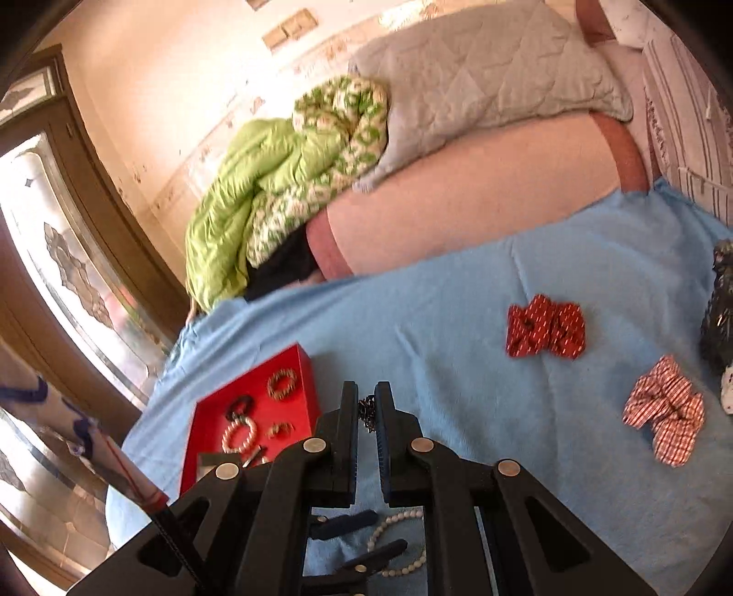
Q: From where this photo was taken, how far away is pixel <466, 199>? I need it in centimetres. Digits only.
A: 47.0
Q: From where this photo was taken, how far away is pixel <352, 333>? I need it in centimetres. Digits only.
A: 45.2
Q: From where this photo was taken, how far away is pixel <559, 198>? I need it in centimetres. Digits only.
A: 39.9
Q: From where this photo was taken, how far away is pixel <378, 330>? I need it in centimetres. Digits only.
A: 42.5
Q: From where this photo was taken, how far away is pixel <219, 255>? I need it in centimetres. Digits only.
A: 69.8
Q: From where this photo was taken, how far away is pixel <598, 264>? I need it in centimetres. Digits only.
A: 27.9
